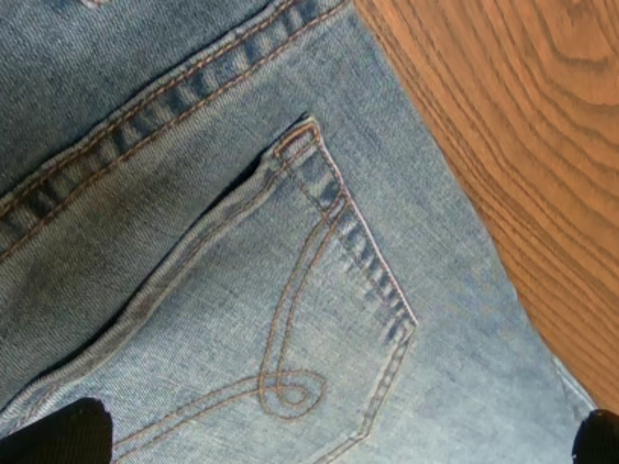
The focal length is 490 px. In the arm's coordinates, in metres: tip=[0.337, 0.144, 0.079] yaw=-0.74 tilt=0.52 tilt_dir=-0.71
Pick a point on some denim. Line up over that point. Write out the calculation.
Denim: at (173, 238)
Spot straight below the gripper: (208, 253)
Gap right in the picture ≈ -0.010 m
Gap up in the picture ≈ 0.007 m
Picture right, in the arm's axes = (cos(yaw), sin(yaw)) = (cos(-0.74), sin(-0.74)) = (0.738, -0.674)
Picture up, in the arm's axes = (-sin(yaw), cos(yaw)) = (0.674, 0.738)
Move = gap right * picture right + gap up * picture up = -0.010 * (0.738, -0.674) + 0.007 * (0.674, 0.738) = (-0.003, 0.012) m
Goal = tip + move = (0.337, 0.144) + (-0.003, 0.012) = (0.334, 0.156) m
Distance to move = sqrt((-0.003)^2 + 0.012^2) = 0.012 m
Lined up before moving (within 0.02 m)? 0.012 < 0.02, so yes
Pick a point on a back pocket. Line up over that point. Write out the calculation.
Back pocket: at (241, 366)
Spot straight below the gripper: (208, 253)
Gap right in the picture ≈ 0.008 m
Gap up in the picture ≈ -0.051 m
Picture right, in the arm's axes = (cos(yaw), sin(yaw)) = (cos(-0.74), sin(-0.74)) = (0.738, -0.674)
Picture up, in the arm's axes = (-sin(yaw), cos(yaw)) = (0.674, 0.738)
Move = gap right * picture right + gap up * picture up = 0.008 * (0.738, -0.674) + (-0.051) * (0.674, 0.738) = (-0.028, -0.043) m
Goal = tip + move = (0.337, 0.144) + (-0.028, -0.043) = (0.309, 0.101) m
Distance to move = sqrt((-0.028)^2 + (-0.043)^2) = 0.051 m
Lined up before moving (within 0.02 m)? 0.051 >= 0.02, so no
